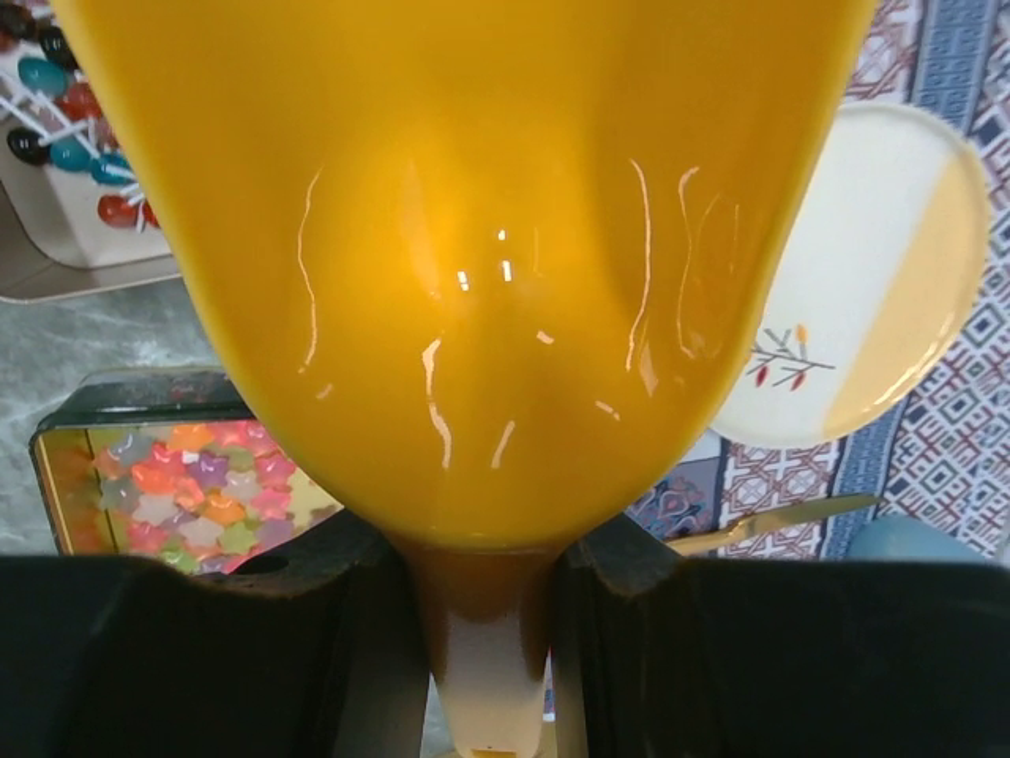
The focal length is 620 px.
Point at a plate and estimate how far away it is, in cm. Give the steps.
Location: (862, 300)
Endpoints: (809, 447), (942, 121)
Apparent size = sqrt((942 - 809)**2 + (447 - 121)**2) = 352 px
Physical size ~ 20.2 cm
Depth = focal length * physical size / apparent size = 620 * 20.2 / 352 = 35.6 cm
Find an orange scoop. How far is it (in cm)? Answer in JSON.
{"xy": [475, 270], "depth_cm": 6.6}
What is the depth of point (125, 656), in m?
0.03
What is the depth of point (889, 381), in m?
0.40
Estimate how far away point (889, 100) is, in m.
0.33
